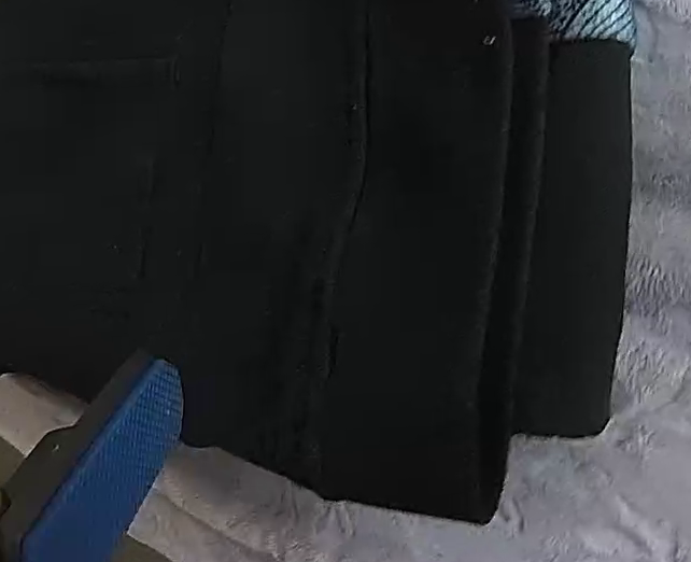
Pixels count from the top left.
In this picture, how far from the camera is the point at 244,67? I'd say 19.9 cm.
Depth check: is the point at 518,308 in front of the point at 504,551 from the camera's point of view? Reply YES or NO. YES
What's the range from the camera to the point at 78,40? It's 23.0 cm away.
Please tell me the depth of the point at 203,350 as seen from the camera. 19.6 cm, roughly.
